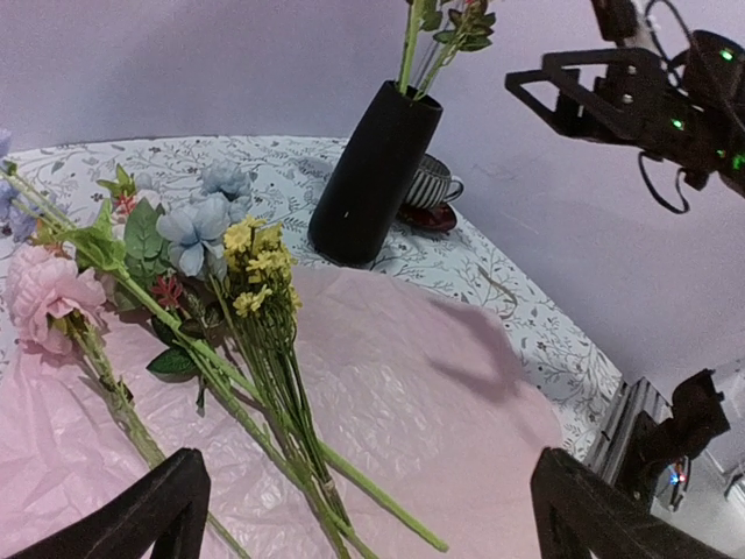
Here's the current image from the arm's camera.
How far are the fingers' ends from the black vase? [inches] 14.1 in
